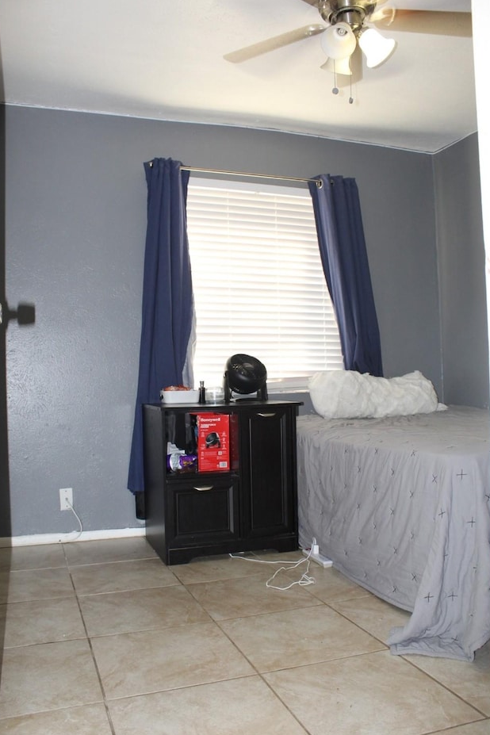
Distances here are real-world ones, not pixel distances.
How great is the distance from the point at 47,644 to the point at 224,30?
9.02ft

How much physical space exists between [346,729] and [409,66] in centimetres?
316

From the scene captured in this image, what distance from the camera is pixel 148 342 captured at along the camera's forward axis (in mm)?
3592

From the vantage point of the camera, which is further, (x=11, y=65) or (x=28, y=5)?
(x=11, y=65)

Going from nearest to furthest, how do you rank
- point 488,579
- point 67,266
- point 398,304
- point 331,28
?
1. point 488,579
2. point 331,28
3. point 67,266
4. point 398,304

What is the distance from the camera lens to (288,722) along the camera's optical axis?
1640 millimetres

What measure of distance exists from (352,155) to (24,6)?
2426 mm

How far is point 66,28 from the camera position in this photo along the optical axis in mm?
2834

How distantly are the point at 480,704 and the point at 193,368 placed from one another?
251 centimetres

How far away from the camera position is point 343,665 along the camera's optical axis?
6.40ft

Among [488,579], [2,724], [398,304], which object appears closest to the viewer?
[2,724]

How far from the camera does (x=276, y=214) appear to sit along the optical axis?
13.4 feet

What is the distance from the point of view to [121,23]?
2.81 meters

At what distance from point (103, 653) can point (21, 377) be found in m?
1.87

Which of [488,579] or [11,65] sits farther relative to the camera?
[11,65]

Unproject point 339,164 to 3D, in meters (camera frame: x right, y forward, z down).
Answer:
(0.67, 4.31, -1.43)

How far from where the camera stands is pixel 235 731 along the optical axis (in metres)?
1.60

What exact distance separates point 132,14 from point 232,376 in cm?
185

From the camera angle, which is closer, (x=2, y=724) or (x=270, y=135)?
(x=2, y=724)

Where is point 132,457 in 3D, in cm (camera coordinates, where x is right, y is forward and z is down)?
(-66, 357, 53)

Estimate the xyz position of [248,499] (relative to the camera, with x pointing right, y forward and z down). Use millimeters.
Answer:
(18, 3158, 678)

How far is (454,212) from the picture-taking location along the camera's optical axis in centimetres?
444

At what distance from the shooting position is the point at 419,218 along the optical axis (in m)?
4.56
